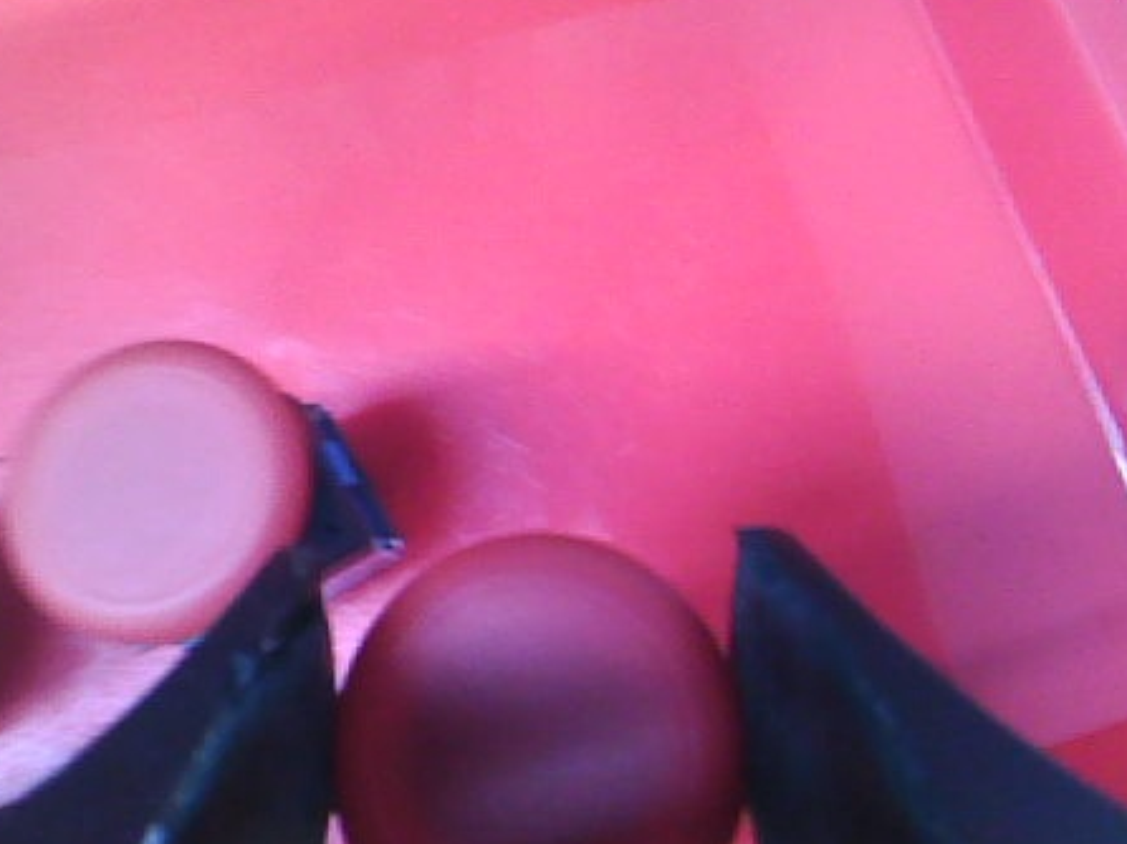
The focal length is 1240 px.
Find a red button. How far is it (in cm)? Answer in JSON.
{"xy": [542, 734], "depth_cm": 10.4}
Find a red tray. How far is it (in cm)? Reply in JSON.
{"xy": [731, 99], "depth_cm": 25.2}
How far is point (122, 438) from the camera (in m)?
0.16
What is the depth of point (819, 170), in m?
0.25
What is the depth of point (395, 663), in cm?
10.6
